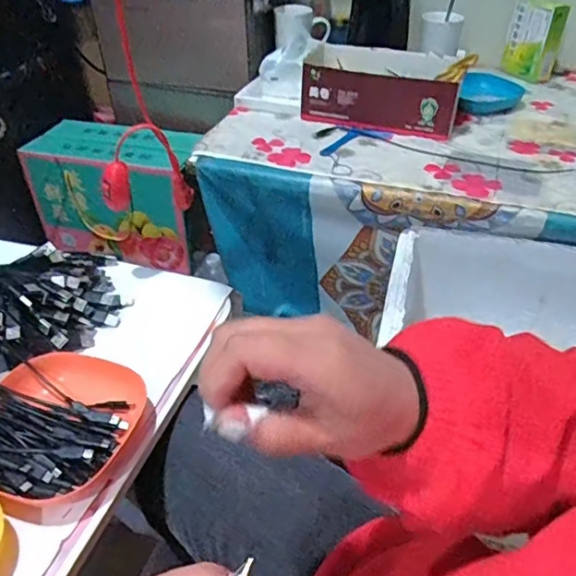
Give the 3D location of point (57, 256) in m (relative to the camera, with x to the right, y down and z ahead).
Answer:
(-0.253, -0.035, 0.597)

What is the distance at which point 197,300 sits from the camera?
60.1 cm

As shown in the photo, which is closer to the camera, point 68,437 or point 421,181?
point 68,437

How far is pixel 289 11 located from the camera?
106.3 centimetres

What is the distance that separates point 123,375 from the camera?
0.49m

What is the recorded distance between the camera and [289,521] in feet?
1.52

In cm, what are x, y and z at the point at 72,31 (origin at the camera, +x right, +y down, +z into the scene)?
(-41.1, -48.8, 103.6)

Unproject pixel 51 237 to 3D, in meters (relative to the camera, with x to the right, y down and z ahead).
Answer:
(-0.480, -0.102, 1.102)

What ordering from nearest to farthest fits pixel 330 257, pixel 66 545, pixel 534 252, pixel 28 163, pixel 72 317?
1. pixel 66 545
2. pixel 72 317
3. pixel 534 252
4. pixel 330 257
5. pixel 28 163

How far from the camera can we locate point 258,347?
0.817 ft

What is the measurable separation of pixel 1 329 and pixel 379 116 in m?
0.65

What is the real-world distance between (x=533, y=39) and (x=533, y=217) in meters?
0.51

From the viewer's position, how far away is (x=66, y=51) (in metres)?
1.05

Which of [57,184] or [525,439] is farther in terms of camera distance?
[57,184]

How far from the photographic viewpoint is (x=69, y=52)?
3.469ft

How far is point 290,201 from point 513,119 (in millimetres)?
425

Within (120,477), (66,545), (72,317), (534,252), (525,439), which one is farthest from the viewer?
(534,252)

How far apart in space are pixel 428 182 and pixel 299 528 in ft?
1.64

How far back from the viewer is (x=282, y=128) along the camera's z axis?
0.91 m

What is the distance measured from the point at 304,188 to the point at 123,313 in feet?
1.08

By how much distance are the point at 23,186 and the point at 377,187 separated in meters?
0.73

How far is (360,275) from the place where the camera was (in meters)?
0.90

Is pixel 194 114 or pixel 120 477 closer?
pixel 120 477
